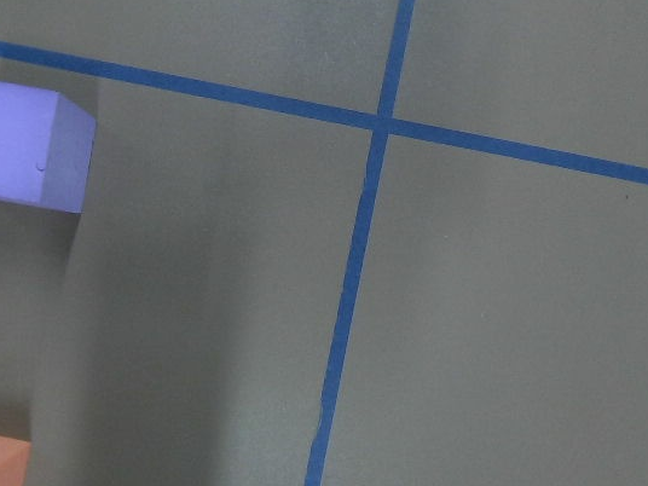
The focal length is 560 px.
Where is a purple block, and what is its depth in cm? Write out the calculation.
Location: (13, 143)
Endpoints: (3, 198), (23, 85)
Size in pixels = sqrt((23 - 3)**2 + (198 - 85)**2) = 115 px
Actual size ~ 6.1 cm
Distance = focal length * actual size / size in pixels = 560 * 6.1 / 115 = 29.7 cm
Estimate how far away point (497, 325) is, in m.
0.361
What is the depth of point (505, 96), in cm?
36.4
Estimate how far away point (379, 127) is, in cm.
36.1
